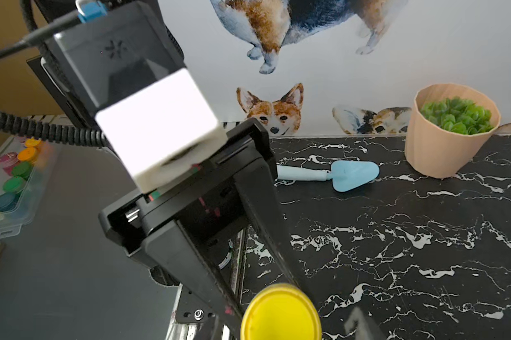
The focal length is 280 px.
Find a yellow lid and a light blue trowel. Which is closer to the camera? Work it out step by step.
Yellow lid: at (280, 337), depth ≈ 11.2 cm
Light blue trowel: at (349, 175), depth ≈ 53.5 cm
Compare the depths: 11.2 < 53.5
Closer: yellow lid
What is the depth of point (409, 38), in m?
0.511
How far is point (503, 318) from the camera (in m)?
0.385
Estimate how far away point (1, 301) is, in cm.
43.1
